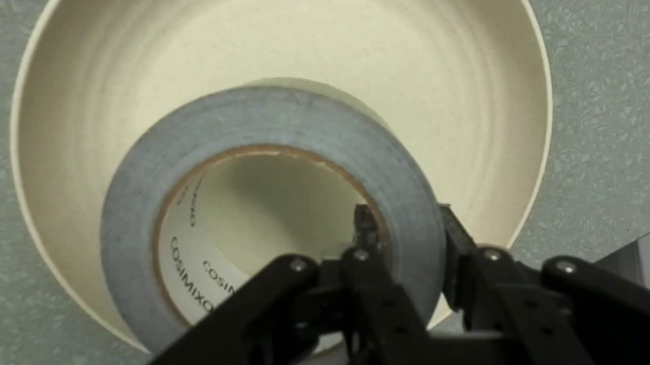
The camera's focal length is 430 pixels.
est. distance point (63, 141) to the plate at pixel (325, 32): 130 millimetres
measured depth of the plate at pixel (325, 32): 211 millimetres
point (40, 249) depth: 189 millimetres
